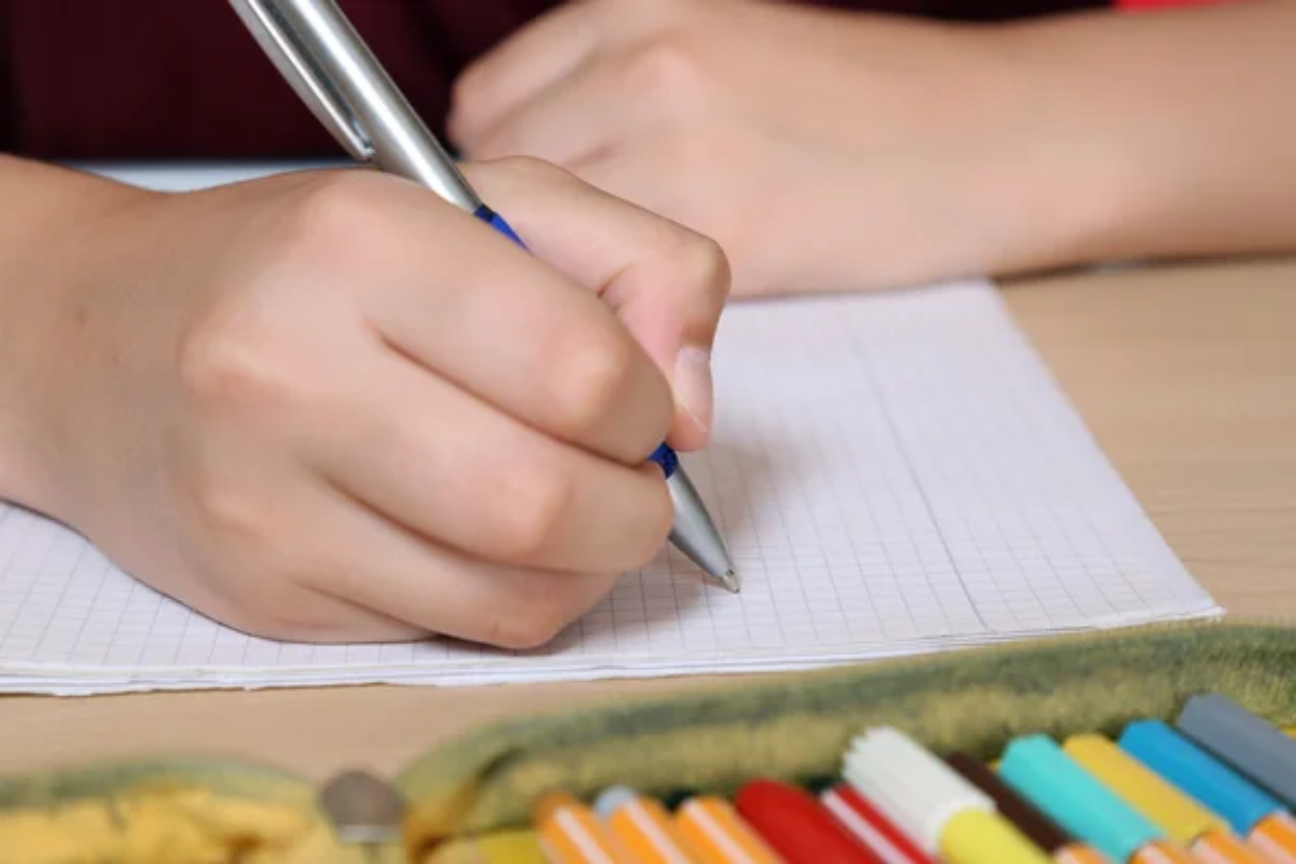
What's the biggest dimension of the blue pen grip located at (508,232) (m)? 0.05 m or so.
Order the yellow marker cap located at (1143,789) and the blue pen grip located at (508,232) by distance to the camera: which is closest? The yellow marker cap.
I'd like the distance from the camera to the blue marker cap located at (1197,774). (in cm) Looks like 31 cm.
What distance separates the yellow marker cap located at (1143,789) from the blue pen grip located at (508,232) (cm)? Approximately 13 cm.
